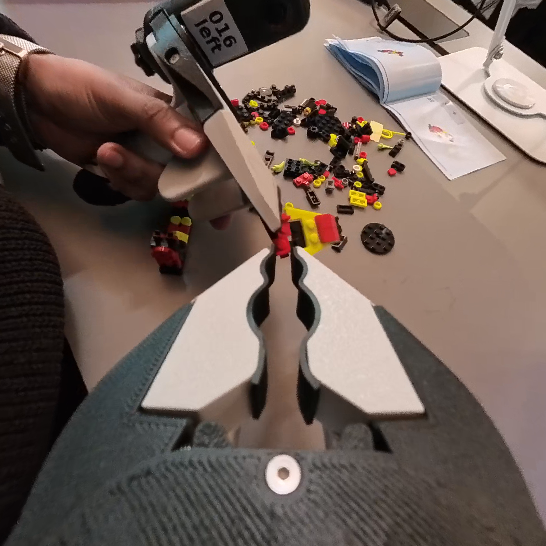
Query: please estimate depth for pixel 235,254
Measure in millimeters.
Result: ~239 millimeters
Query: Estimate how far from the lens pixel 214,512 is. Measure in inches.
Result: ~1.8 inches
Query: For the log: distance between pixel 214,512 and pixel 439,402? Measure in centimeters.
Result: ~5.1 centimeters
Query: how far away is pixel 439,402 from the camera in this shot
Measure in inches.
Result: ~2.5 inches
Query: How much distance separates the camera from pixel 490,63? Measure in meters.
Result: ~0.423 meters
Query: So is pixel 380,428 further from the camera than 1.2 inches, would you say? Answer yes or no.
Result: yes
